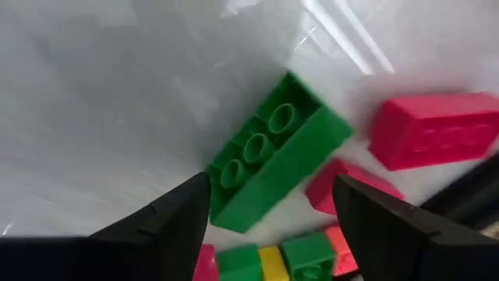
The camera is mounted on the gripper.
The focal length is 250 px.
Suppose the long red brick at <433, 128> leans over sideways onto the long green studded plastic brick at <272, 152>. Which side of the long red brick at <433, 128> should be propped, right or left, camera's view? left
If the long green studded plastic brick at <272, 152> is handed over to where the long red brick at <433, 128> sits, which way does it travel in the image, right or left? right
